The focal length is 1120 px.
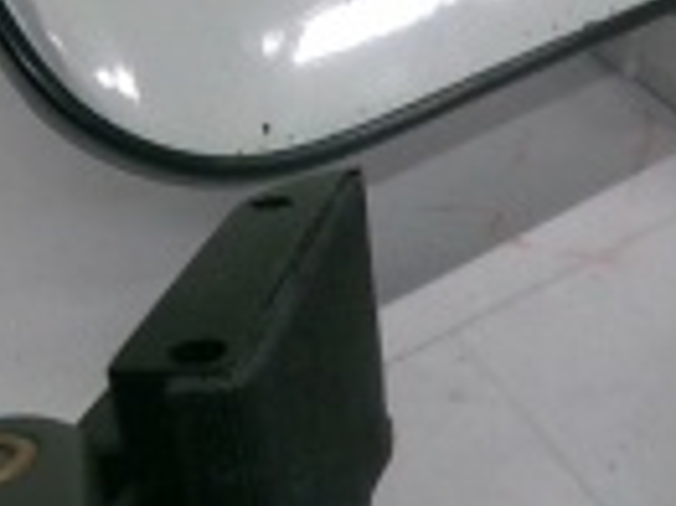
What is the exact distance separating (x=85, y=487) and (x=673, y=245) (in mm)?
141

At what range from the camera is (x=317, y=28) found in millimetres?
175

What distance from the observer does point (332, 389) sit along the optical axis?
9.9 cm

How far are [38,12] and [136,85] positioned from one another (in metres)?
0.014

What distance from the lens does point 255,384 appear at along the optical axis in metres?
0.080

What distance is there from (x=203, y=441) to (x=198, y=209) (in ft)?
0.428

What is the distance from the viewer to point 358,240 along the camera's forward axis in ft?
0.365

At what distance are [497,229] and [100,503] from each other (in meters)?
0.131

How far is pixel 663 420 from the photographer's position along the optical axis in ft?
0.561

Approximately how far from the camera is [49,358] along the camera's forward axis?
0.188 metres

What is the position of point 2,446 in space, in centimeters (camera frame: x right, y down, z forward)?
(-2.2, 1.4, 8.5)

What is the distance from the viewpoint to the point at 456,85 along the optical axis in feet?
0.592

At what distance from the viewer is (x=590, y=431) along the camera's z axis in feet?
0.559

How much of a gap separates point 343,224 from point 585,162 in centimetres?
11.6

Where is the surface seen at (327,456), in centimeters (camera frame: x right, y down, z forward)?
(-0.1, 1.7, 9.4)

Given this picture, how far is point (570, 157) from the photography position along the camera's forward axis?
214 millimetres

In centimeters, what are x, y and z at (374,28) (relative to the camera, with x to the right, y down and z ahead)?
(0.6, -3.4, 17.8)
